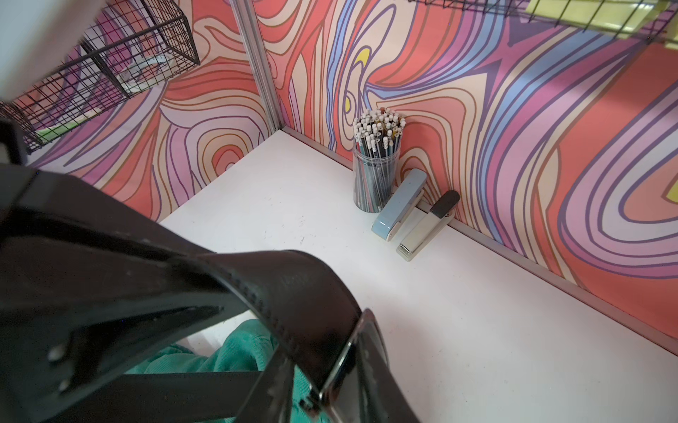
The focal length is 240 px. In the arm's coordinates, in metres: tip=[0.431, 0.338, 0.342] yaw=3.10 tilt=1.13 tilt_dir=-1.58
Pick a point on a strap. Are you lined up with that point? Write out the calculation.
Strap: pixel (293, 286)
Going straight down, the gripper lands at: (345, 392)
Offset right in the image ~ -0.013 m
Offset up in the image ~ 0.017 m
Image right, in the arm's axes = (cos(yaw), sin(yaw)) = (cos(3.10), sin(3.10)) = (-0.999, 0.042)
Image up, in the arm's axes = (-sin(yaw), cos(yaw)) = (-0.042, -0.999)
Move = offset right * image right + offset up * image up = -0.013 * (-0.999, 0.042) + 0.017 * (-0.042, -0.999) = (0.012, -0.018) m
Target = tip + move = (0.431, 0.338) + (0.012, -0.018) = (0.443, 0.320) m
Length of the move = sqrt(0.012**2 + (-0.018)**2) = 0.022 m
Lined up (within 0.02 m)? 0.022 >= 0.02, so no
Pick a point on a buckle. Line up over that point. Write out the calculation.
Buckle: pixel (352, 366)
Going straight down, the gripper lands at: (345, 392)
Offset right in the image ~ 0.009 m
Offset up in the image ~ -0.009 m (measured parallel to the ground, though from here the point appears above the landing spot)
Image right, in the arm's axes = (cos(yaw), sin(yaw)) = (cos(3.10), sin(3.10)) = (-0.999, 0.042)
Image up, in the arm's axes = (-sin(yaw), cos(yaw)) = (-0.042, -0.999)
Move = offset right * image right + offset up * image up = 0.009 * (-0.999, 0.042) + (-0.009) * (-0.042, -0.999) = (-0.009, 0.009) m
Target = tip + move = (0.431, 0.338) + (-0.009, 0.009) = (0.422, 0.347) m
Length of the move = sqrt((-0.009)**2 + 0.009**2) = 0.013 m
Lined up to begin with (within 0.02 m)? 0.013 < 0.02, so yes
